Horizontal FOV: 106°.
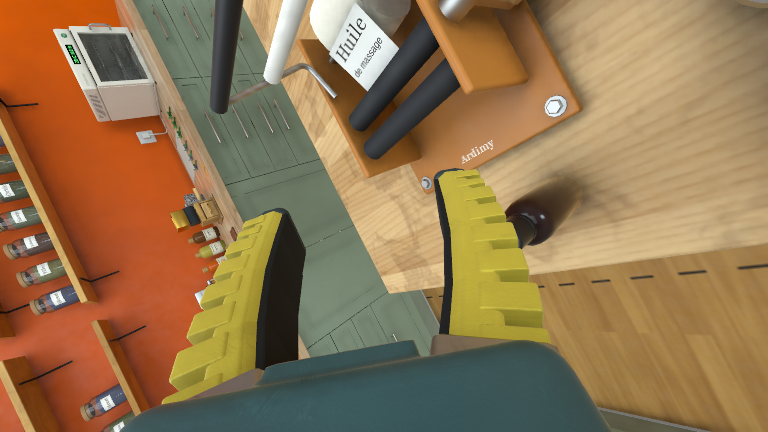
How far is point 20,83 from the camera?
1633 millimetres

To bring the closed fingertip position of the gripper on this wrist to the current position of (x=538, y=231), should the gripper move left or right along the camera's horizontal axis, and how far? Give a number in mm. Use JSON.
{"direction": "right", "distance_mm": 127}

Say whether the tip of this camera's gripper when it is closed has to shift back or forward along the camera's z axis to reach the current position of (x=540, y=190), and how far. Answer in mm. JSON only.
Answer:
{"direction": "forward", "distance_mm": 105}

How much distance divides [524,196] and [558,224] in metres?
0.033

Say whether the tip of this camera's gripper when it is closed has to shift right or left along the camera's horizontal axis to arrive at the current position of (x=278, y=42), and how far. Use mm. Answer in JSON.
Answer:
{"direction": "left", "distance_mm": 77}

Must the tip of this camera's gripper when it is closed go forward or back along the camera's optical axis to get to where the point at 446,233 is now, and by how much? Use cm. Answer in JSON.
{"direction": "back", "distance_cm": 4.5}

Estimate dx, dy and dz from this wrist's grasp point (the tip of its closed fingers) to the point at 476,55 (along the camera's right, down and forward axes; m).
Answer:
(0.077, -0.120, 0.074)

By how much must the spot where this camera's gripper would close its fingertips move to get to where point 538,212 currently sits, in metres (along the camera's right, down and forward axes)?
(0.126, -0.004, 0.080)

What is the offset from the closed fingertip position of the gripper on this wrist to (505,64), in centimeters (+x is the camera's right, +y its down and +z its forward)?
(10.7, -12.4, 9.5)

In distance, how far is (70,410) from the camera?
138.7 centimetres

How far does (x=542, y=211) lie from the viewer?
22.1 centimetres

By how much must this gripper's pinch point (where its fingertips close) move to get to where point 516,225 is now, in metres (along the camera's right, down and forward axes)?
(0.106, 0.005, 0.072)

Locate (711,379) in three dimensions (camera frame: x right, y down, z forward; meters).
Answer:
(1.128, 0.563, 0.998)

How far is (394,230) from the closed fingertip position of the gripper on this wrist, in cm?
35.7

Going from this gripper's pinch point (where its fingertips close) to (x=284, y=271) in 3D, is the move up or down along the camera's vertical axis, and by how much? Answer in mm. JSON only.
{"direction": "down", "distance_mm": 20}

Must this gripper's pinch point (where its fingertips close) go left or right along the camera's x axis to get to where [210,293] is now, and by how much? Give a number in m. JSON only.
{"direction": "left", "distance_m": 0.046}

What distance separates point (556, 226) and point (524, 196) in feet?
0.110

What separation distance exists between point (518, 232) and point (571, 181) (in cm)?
10.1

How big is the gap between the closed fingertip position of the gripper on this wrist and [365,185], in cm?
37.5

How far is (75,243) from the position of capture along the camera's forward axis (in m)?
1.562
